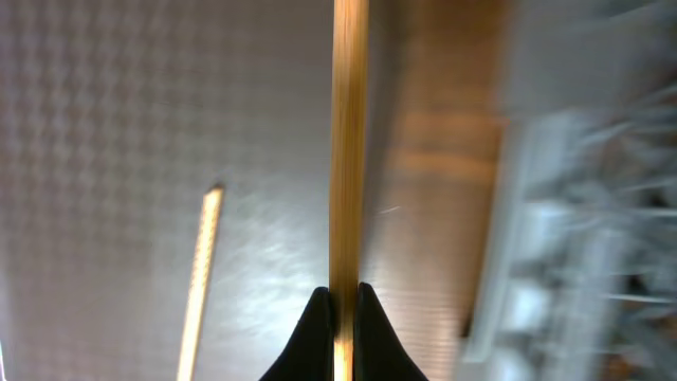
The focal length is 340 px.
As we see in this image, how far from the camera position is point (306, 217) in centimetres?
23.2

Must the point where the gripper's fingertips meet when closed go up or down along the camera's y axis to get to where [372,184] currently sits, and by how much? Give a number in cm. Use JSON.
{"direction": "up", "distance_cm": 3.8}

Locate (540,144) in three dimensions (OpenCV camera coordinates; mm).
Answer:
(125, -27, 209)

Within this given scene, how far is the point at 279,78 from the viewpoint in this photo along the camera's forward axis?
0.702 feet

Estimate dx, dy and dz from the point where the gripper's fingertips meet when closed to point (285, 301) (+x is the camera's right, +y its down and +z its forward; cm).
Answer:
(-3.6, 4.6, 15.2)

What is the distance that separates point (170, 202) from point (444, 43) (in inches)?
8.12

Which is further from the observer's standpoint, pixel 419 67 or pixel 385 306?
pixel 385 306

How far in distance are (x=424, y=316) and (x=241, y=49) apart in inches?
8.55

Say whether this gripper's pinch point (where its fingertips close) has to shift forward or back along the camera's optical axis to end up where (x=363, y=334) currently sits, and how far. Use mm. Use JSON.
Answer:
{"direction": "back", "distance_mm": 24}

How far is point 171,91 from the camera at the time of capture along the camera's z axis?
220 millimetres

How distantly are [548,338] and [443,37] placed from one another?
0.209 meters

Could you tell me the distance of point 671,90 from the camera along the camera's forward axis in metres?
0.194

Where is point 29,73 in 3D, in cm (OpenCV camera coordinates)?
(-20.2, -7.6, 22.4)

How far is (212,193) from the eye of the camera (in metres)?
0.233

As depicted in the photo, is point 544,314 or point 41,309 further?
point 41,309

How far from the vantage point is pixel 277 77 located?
0.214 metres

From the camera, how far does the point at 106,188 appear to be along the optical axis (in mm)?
238

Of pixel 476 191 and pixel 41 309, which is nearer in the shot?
pixel 476 191

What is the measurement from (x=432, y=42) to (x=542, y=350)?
0.713 feet

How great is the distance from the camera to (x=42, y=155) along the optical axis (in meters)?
0.236

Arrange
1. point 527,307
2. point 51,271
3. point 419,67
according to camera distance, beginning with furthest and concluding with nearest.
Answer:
point 51,271, point 527,307, point 419,67

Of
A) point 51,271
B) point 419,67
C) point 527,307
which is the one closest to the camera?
point 419,67

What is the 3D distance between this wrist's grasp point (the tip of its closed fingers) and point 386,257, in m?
0.146

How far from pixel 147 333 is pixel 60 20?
0.738 ft

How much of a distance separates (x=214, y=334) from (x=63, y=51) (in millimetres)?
219

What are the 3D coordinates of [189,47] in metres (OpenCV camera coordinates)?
(-0.091, -0.089, 0.213)

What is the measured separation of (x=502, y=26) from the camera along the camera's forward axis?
0.654 ft
